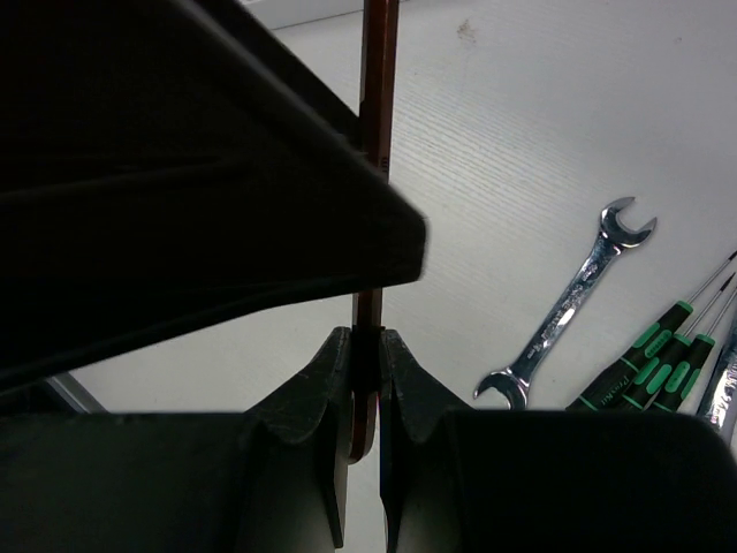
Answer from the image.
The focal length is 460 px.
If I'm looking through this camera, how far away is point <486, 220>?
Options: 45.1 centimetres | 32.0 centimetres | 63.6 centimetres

32.0 centimetres

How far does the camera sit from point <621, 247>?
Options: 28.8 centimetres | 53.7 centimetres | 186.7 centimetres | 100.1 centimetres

28.8 centimetres

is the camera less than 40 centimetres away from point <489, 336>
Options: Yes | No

Yes

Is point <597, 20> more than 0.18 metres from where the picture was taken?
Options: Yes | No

Yes

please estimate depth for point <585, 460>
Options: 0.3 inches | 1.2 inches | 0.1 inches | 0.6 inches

1.2 inches

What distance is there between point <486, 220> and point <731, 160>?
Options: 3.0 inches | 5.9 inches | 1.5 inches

5.9 inches

